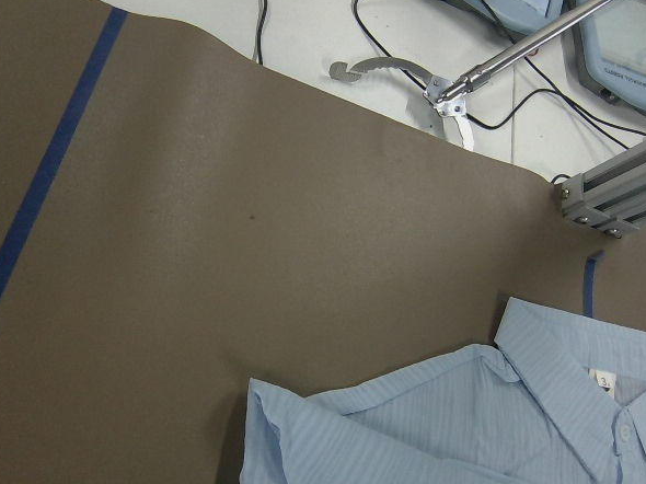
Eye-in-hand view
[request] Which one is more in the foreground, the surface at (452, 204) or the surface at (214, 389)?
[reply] the surface at (214, 389)
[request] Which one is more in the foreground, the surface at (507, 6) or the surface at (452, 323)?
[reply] the surface at (452, 323)
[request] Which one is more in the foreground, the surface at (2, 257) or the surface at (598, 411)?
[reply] the surface at (2, 257)
